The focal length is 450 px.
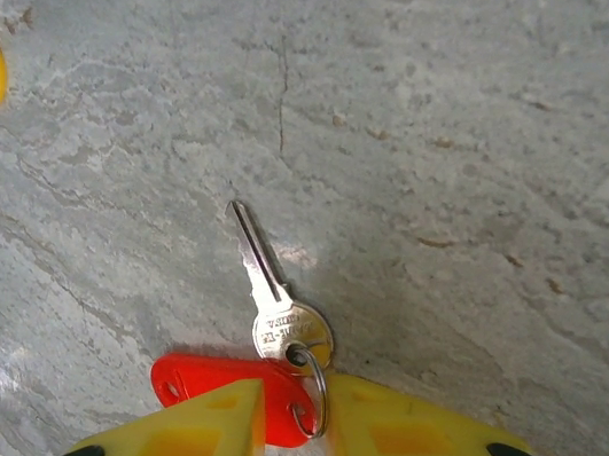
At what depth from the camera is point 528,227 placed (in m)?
0.070

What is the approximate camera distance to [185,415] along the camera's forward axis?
7.3cm

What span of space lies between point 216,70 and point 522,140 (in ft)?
0.184

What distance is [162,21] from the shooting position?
0.292ft

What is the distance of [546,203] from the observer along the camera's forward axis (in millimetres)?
68

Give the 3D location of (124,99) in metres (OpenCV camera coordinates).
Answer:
(-0.040, -0.029, 0.099)

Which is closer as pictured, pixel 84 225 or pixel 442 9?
pixel 442 9

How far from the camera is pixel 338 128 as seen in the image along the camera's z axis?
0.079 meters

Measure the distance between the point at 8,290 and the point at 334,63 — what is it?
0.434 ft

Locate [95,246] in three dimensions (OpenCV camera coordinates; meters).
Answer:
(-0.056, 0.005, 0.117)

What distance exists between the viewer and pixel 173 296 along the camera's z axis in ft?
0.357

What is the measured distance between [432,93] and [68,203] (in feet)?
0.317

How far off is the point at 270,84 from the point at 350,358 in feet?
0.183

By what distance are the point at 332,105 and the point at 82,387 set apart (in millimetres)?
121

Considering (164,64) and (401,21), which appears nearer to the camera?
(401,21)

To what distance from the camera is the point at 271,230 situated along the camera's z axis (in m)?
0.091

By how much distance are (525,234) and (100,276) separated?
0.103 meters

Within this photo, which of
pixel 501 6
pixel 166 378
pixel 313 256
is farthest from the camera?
pixel 166 378

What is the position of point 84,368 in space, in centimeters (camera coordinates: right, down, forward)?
(-6.8, 4.4, 13.6)

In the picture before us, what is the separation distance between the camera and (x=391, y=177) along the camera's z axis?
7.7 cm

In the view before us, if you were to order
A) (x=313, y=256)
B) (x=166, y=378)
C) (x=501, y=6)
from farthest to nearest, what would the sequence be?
(x=166, y=378), (x=313, y=256), (x=501, y=6)

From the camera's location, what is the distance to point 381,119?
0.075 metres

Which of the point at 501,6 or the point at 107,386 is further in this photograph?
the point at 107,386
